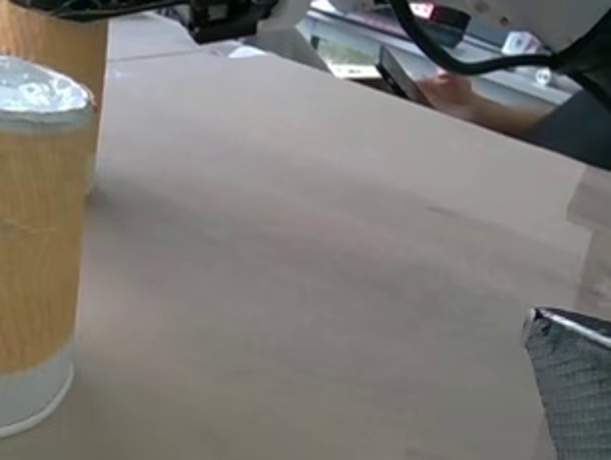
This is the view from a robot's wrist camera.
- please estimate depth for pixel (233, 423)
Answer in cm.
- 24.4 cm
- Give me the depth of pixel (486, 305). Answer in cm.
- 38.5 cm
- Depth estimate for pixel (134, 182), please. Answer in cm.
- 40.7 cm
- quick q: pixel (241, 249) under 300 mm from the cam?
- no
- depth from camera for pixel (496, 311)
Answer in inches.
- 15.1 in
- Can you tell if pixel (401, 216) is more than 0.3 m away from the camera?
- yes
